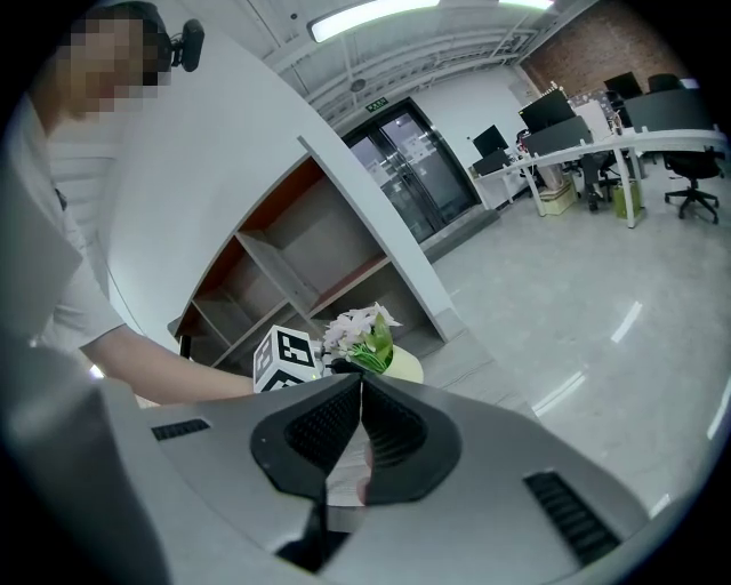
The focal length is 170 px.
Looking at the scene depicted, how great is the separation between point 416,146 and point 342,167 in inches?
125.28

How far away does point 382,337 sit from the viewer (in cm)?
30.5

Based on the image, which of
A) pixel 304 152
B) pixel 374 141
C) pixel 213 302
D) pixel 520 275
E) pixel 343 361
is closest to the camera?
pixel 343 361

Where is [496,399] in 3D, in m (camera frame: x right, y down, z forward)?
(0.237, 0.199, 0.238)

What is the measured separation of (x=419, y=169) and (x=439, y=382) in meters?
3.360

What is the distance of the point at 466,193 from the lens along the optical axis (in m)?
2.687

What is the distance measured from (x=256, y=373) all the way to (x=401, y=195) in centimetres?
326.1

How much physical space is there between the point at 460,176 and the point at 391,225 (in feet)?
10.832

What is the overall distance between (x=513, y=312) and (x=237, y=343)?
1713mm

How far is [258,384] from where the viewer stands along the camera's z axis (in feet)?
0.582

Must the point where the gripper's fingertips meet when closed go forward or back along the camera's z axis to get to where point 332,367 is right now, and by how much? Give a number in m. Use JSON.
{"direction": "forward", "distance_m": 0.162}

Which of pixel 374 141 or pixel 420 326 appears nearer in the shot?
pixel 420 326

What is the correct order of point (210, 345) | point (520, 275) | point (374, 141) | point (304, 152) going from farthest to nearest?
point (374, 141)
point (520, 275)
point (210, 345)
point (304, 152)

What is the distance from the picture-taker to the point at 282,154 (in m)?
0.399

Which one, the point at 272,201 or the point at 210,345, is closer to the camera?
the point at 272,201

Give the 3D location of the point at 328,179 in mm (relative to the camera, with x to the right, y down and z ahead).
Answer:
(-102, -299, 417)

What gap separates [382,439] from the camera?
8.2 centimetres

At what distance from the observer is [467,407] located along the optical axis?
0.063 m

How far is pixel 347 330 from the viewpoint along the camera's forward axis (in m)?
0.298

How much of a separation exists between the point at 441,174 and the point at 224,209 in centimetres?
336.0

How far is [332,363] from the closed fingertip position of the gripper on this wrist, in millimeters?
188

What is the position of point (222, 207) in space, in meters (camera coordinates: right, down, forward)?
(-0.486, -0.280, 0.451)

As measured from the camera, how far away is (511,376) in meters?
0.250

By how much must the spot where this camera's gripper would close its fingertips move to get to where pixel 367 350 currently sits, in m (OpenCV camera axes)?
(0.010, 0.054, 0.191)

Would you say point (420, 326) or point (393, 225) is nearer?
point (393, 225)

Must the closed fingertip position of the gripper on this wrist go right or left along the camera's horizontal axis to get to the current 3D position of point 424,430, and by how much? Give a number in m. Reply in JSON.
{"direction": "right", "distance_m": 0.029}

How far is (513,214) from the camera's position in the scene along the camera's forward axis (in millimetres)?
2223
